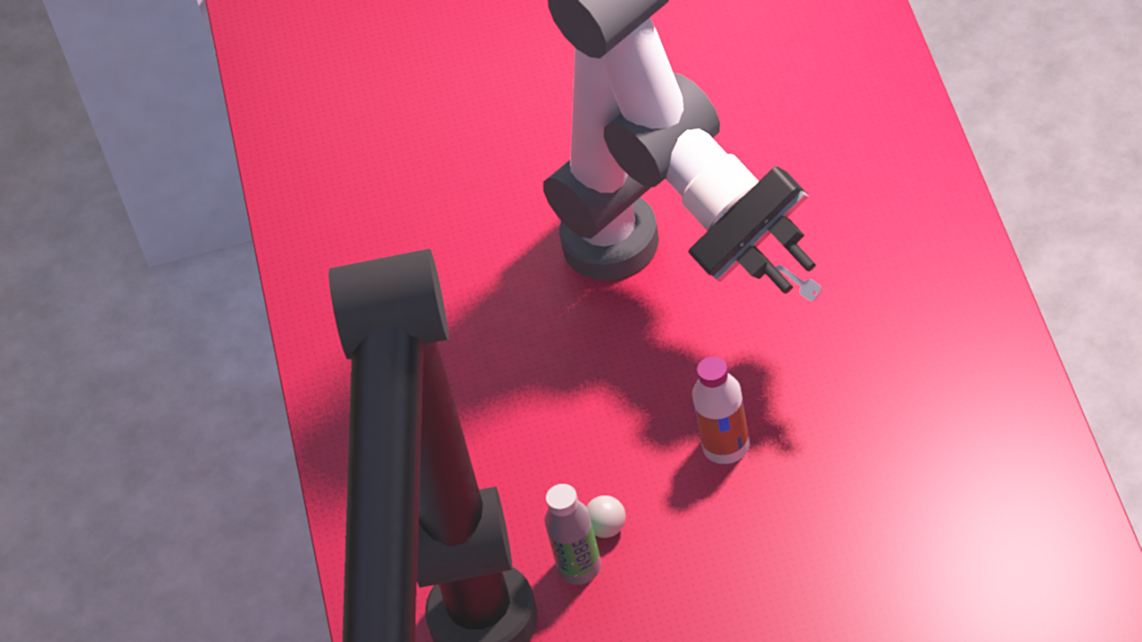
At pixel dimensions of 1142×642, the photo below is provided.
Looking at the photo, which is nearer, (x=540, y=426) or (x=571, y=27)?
(x=571, y=27)

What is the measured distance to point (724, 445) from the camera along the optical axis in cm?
308.1

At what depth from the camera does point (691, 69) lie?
11.396 ft

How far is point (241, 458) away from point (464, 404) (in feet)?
3.491

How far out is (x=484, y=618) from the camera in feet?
9.727

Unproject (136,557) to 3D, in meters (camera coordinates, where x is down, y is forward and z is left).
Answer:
(0.327, 4.124, 0.599)

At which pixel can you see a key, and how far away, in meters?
[805, 285], 3.025 meters

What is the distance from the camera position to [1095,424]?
13.203 feet

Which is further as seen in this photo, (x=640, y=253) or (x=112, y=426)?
(x=112, y=426)

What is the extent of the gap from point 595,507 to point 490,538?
0.204 metres

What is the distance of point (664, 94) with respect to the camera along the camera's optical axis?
301.5 centimetres

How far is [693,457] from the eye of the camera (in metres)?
3.117

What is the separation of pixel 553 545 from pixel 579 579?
0.056 m

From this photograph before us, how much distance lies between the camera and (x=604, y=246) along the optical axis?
327.4cm

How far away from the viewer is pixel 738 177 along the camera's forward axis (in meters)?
3.030

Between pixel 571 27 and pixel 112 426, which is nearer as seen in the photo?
pixel 571 27

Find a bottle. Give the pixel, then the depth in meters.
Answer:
(571, 536), 2.972 meters

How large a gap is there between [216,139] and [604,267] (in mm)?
1180

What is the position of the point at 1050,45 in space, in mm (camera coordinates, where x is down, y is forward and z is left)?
(-414, 4478, -719)
